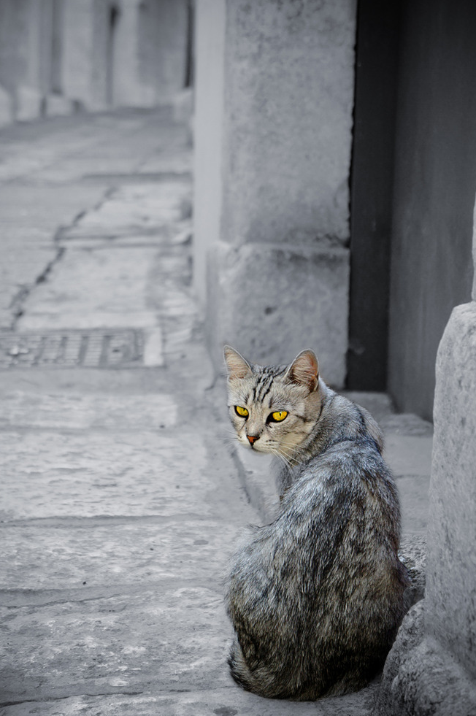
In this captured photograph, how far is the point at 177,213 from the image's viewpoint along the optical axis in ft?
30.2

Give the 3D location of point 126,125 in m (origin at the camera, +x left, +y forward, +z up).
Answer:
(2.69, 20.35, 5.62)

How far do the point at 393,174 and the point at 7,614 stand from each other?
9.22ft

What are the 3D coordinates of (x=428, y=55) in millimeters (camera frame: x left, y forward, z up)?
(-829, 3658, 1312)

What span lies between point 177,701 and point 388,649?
1.70ft

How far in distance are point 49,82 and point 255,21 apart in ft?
74.2

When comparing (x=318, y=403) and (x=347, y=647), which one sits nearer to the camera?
(x=347, y=647)

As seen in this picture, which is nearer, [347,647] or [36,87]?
[347,647]

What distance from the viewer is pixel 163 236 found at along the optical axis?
8.33 metres

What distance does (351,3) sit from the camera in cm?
404

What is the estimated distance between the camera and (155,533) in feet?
9.78

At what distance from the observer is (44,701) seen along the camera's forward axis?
2019mm

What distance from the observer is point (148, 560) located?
2.77 metres

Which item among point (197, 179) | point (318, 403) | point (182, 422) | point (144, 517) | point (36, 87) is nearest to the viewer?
point (318, 403)

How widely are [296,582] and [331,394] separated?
33.3 inches

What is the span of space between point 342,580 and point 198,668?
1.76ft

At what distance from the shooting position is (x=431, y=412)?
377 centimetres

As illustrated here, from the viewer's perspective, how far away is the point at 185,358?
16.8ft

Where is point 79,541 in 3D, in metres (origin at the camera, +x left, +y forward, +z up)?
(0.54, 2.90, -0.63)

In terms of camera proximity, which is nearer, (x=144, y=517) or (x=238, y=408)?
(x=238, y=408)

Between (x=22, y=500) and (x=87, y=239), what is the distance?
522cm

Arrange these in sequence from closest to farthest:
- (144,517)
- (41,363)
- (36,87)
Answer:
(144,517), (41,363), (36,87)

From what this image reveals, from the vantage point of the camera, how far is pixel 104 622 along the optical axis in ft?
7.84
